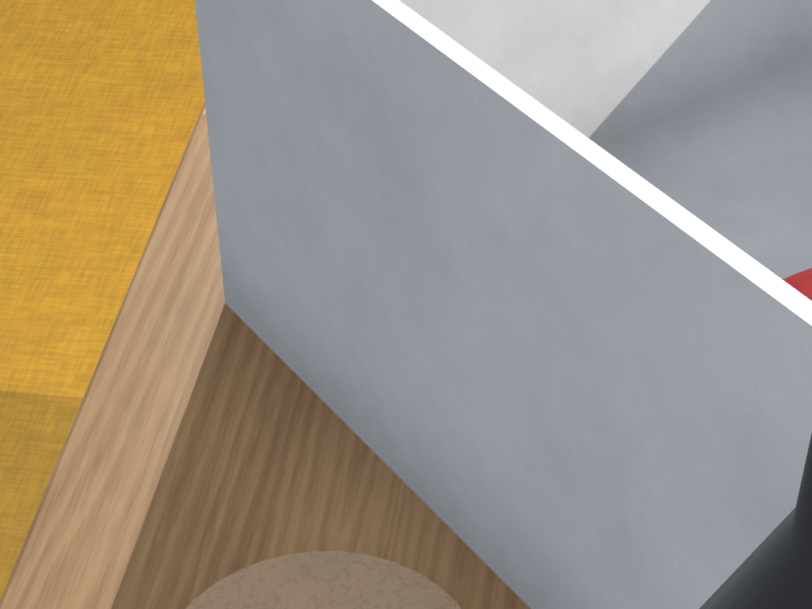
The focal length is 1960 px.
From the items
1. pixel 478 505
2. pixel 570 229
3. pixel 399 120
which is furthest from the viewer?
pixel 478 505

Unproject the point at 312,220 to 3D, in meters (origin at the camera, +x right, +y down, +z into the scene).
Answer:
(-0.029, -0.026, 0.598)

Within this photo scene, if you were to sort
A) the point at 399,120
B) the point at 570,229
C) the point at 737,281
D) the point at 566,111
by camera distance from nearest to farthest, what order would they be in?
the point at 737,281 < the point at 570,229 < the point at 399,120 < the point at 566,111

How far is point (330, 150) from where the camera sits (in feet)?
1.865

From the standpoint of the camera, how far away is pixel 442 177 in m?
0.518

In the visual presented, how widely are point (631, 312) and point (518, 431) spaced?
0.270 feet

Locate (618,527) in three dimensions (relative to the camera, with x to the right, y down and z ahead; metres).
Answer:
(0.055, 0.058, 0.512)

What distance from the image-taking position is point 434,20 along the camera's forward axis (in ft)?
2.179

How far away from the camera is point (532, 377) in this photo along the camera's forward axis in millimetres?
519

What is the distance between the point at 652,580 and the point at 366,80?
154mm

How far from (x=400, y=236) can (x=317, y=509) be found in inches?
4.05

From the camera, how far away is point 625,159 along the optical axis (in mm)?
742

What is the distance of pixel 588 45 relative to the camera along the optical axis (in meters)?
0.717

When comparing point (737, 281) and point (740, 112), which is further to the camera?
point (740, 112)

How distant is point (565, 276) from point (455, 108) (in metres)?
0.052

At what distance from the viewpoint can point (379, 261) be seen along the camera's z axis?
0.570 m

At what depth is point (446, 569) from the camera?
1.926ft

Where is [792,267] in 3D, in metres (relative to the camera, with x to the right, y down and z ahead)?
(0.136, -0.013, 0.690)

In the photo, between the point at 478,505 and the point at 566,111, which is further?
the point at 566,111

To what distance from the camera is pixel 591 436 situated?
0.505 m

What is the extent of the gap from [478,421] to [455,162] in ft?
0.277

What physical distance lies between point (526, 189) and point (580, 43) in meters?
0.242
